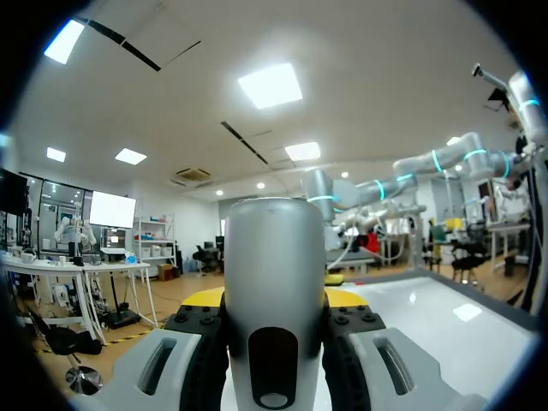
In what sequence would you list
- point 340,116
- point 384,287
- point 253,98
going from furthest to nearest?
point 340,116 > point 253,98 > point 384,287

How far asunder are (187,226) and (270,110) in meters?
4.248

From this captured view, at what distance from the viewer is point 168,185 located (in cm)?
439.9

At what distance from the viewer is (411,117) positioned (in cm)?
202.8

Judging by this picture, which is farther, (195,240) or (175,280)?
(195,240)

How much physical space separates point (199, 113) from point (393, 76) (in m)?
2.546

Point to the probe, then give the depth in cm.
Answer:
(274, 258), 7.4 cm

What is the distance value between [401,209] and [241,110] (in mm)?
2291

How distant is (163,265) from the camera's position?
3.570 meters

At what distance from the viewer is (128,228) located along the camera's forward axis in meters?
1.607

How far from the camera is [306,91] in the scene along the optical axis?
1.835 meters

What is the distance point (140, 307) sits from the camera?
1765 millimetres

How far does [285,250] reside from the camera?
0.246 feet

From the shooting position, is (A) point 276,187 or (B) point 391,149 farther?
(A) point 276,187

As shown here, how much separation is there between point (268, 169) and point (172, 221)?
118.45 inches

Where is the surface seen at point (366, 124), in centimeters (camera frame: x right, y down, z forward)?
(143.2, -141.6, 244.0)

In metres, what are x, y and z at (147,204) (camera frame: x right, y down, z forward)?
(-3.475, -0.208, 3.924)

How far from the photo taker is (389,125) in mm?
2368
